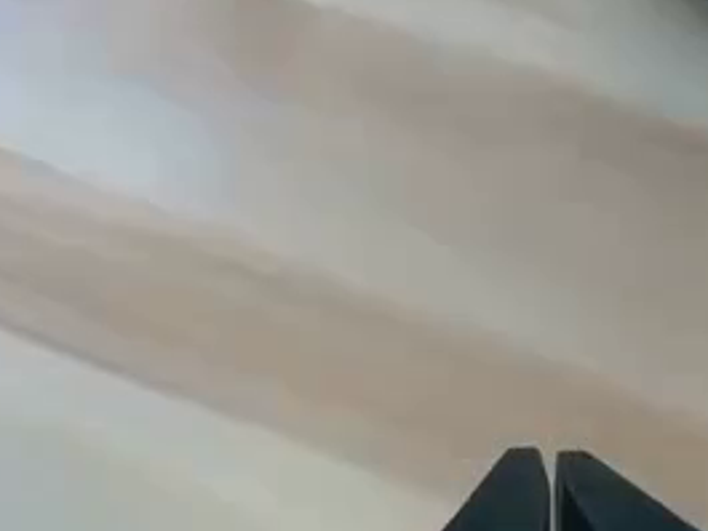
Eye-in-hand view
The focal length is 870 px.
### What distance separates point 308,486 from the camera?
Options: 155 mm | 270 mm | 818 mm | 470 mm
155 mm

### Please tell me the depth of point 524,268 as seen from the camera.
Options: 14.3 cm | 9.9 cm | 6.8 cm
14.3 cm

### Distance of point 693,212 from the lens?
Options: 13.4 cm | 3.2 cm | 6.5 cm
13.4 cm

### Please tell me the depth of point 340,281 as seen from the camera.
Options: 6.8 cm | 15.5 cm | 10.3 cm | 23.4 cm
15.5 cm

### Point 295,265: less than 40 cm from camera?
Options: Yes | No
Yes

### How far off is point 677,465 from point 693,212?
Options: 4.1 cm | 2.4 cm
4.1 cm

